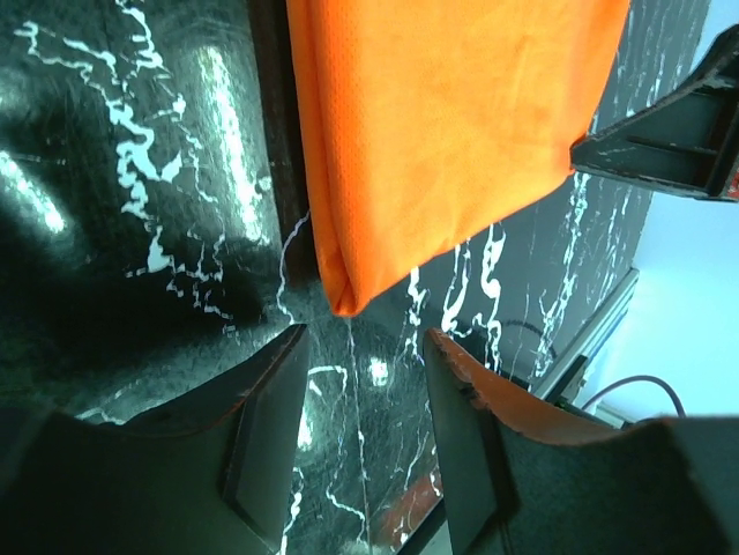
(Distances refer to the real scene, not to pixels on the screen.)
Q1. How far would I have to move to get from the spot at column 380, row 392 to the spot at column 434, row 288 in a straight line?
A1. 5.8 centimeters

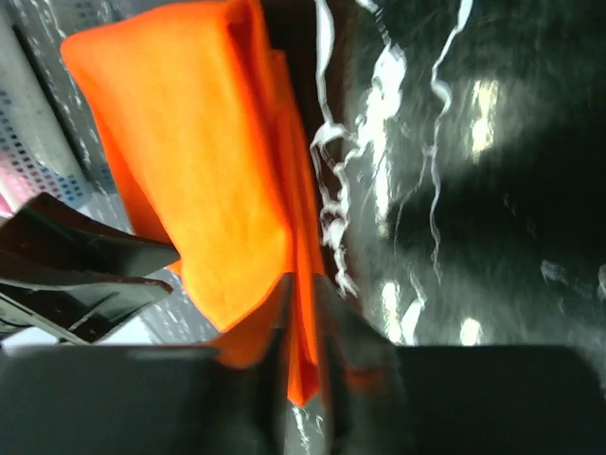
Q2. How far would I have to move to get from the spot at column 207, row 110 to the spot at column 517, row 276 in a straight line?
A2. 12.8 centimeters

